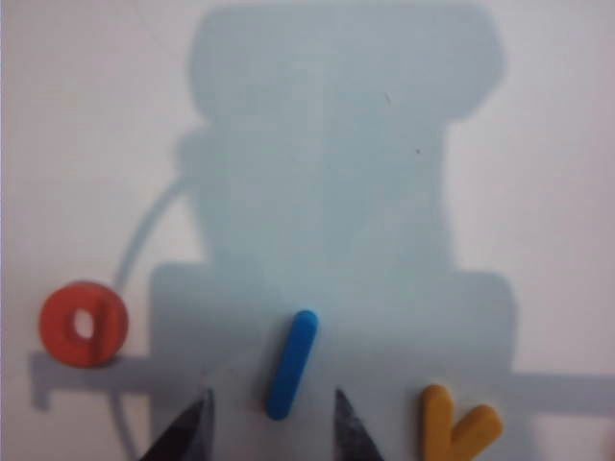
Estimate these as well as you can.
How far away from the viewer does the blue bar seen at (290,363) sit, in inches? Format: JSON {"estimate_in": 4.7}
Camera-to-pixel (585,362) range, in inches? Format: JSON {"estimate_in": 4.7}
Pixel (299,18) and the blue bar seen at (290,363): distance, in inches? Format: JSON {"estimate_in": 3.6}
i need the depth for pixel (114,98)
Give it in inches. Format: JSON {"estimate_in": 4.7}
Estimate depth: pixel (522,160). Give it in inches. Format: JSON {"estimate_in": 4.5}
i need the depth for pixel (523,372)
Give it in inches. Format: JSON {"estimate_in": 4.8}
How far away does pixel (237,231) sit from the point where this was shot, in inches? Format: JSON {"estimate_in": 4.8}
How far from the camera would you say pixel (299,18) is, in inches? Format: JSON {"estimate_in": 4.5}
